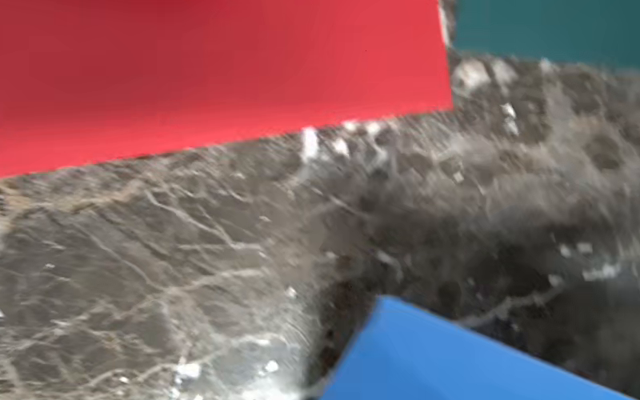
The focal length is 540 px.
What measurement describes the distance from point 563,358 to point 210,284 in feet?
0.531

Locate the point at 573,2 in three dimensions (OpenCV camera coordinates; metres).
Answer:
(0.112, -0.082, 0.236)

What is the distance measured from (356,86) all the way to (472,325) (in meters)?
0.111

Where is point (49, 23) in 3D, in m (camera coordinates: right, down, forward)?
(-0.110, -0.067, 0.218)

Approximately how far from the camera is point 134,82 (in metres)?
0.222

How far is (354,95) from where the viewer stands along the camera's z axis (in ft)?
0.754

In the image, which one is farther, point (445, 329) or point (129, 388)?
point (129, 388)

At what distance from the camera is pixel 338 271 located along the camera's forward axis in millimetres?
234

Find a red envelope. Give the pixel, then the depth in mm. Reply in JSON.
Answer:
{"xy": [166, 8], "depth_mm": 221}

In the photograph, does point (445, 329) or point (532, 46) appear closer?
point (445, 329)

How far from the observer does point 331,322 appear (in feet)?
0.773

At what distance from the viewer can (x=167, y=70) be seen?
223 millimetres

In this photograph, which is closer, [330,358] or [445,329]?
[445,329]

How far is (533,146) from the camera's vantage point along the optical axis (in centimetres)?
23.9

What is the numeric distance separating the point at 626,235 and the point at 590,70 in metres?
0.072

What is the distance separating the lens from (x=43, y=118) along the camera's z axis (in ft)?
0.721

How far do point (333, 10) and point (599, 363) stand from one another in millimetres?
191

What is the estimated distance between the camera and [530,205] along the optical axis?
0.789ft
